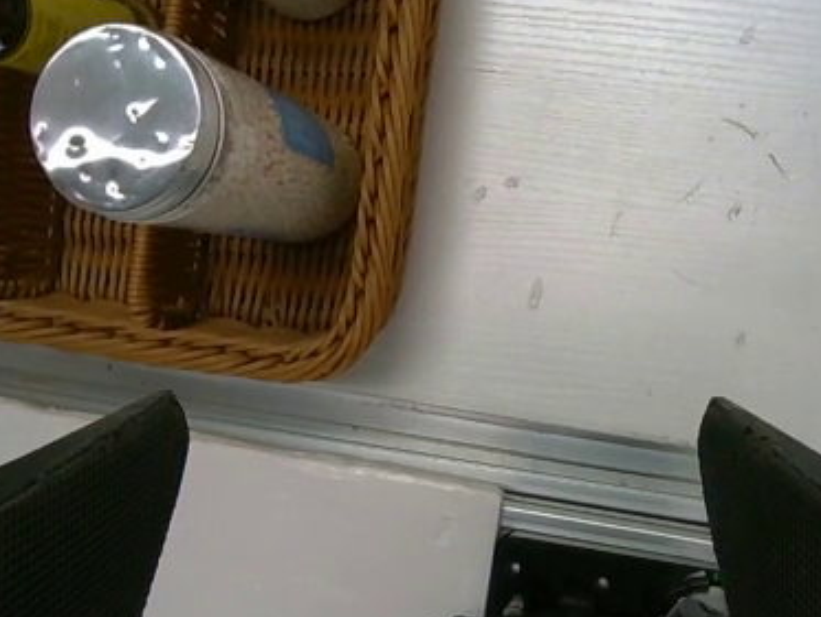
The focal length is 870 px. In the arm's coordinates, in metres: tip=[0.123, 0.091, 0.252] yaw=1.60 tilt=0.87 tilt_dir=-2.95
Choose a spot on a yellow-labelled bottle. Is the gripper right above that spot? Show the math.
Yellow-labelled bottle: pixel (7, 16)
Spot straight below the gripper: (565, 342)
Gap right in the image: about -0.190 m
Gap up in the image: about 0.119 m
Image right, in the arm's axes = (cos(yaw), sin(yaw)) = (cos(1.60), sin(1.60)) = (-0.029, 1.000)
Image up, in the arm's axes = (-sin(yaw), cos(yaw)) = (-1.000, -0.029)
Move = gap right * image right + gap up * image up = -0.190 * (-0.029, 1.000) + 0.119 * (-1.000, -0.029) = (-0.113, -0.193) m
Goal = tip + move = (0.123, 0.091) + (-0.113, -0.193) = (0.010, -0.102) m
Distance to move = sqrt((-0.113)^2 + (-0.193)^2) = 0.224 m
Lined up (within 0.02 m)? 0.224 >= 0.02, so no
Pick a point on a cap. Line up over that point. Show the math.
Cap: pixel (126, 109)
Spot straight below the gripper: (565, 342)
Gap right in the image: about -0.113 m
Gap up in the image: about 0.073 m
Image right, in the arm's axes = (cos(yaw), sin(yaw)) = (cos(1.60), sin(1.60)) = (-0.029, 1.000)
Image up, in the arm's axes = (-sin(yaw), cos(yaw)) = (-1.000, -0.029)
Move = gap right * image right + gap up * image up = -0.113 * (-0.029, 1.000) + 0.073 * (-1.000, -0.029) = (-0.070, -0.115) m
Goal = tip + move = (0.123, 0.091) + (-0.070, -0.115) = (0.053, -0.024) m
Distance to move = sqrt((-0.070)^2 + (-0.115)^2) = 0.135 m
Lined up to begin with (within 0.02 m)? 0.135 >= 0.02, so no
